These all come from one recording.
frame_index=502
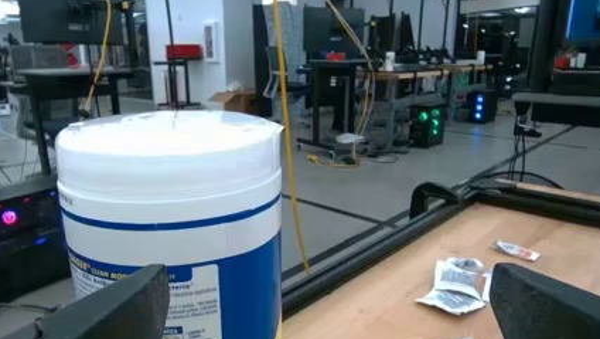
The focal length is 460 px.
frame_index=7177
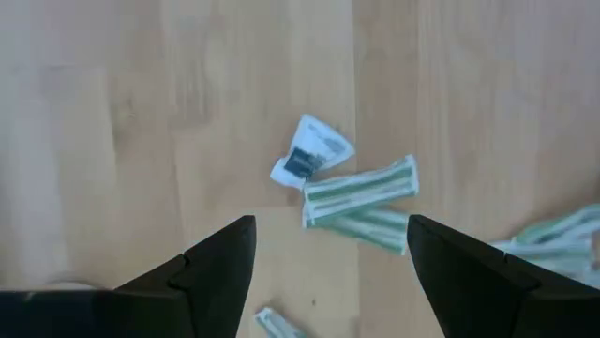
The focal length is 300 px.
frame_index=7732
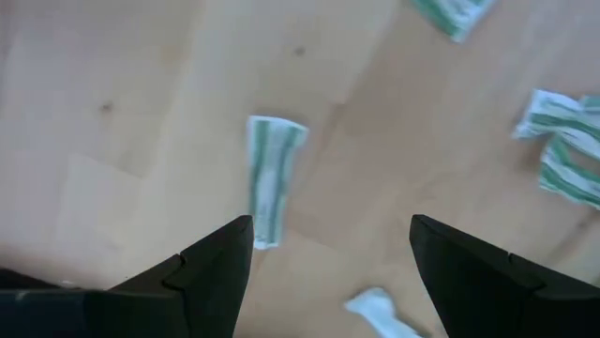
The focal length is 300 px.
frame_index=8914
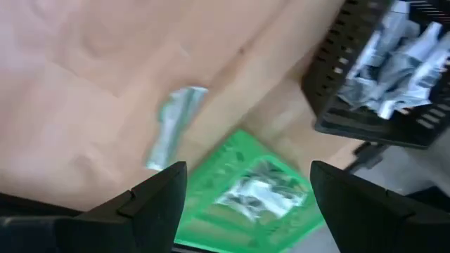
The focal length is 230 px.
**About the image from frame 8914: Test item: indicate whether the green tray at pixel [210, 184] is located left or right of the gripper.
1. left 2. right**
1

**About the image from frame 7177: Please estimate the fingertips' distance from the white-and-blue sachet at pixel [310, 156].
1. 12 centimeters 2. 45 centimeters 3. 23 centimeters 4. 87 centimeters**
1

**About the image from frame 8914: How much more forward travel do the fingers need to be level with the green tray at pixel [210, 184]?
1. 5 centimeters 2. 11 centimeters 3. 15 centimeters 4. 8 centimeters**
1

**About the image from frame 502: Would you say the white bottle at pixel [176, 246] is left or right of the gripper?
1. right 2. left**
2

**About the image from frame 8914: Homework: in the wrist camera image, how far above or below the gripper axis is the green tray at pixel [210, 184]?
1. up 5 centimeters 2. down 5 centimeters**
2

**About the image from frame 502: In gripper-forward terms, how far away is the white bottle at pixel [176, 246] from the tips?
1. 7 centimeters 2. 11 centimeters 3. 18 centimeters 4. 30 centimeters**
1

